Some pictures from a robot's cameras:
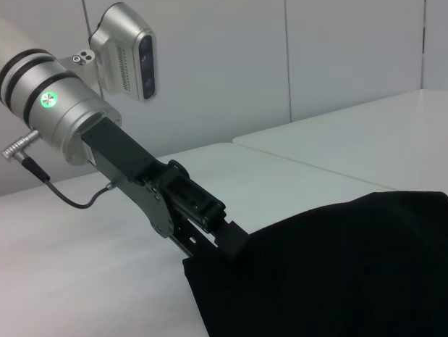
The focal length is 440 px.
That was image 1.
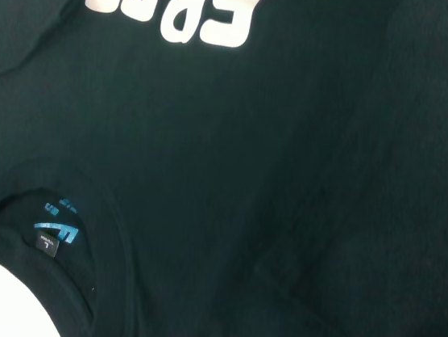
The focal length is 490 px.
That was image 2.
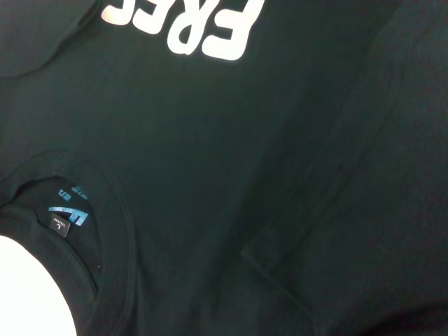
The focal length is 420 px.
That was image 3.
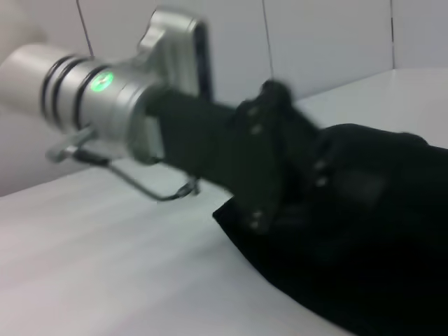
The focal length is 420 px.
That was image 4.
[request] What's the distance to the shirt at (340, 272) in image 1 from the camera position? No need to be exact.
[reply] 36 cm
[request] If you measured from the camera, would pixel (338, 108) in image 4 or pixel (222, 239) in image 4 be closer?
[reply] Pixel (222, 239) in image 4
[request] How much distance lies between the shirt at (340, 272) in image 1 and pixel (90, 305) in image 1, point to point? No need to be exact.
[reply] 21 cm
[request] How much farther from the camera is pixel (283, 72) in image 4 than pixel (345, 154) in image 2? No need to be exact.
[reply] 78 cm
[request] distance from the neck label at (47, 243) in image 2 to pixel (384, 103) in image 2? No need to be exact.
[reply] 23 cm
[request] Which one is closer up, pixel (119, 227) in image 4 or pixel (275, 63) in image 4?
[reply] Pixel (119, 227) in image 4
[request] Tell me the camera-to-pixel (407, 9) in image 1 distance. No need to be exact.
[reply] 103 cm
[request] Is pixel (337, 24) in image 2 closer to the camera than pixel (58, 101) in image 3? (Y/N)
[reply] Y
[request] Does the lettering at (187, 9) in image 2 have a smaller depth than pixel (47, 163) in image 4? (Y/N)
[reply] Y
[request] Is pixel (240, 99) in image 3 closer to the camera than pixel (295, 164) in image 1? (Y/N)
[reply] Y
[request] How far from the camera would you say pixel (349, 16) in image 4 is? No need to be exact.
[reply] 106 cm
